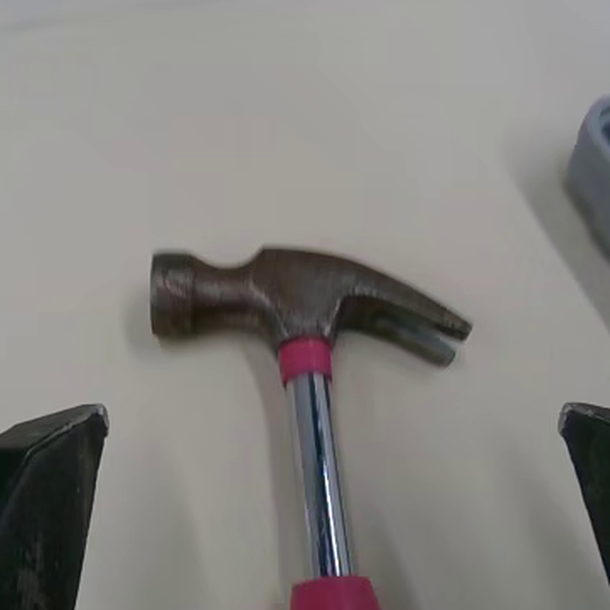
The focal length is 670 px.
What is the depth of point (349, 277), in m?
0.16
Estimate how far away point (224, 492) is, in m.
0.14
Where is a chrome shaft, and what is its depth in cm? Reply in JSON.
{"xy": [309, 390], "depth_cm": 14.5}
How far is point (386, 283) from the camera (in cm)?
15.7
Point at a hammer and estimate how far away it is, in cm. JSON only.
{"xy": [290, 297], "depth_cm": 15.4}
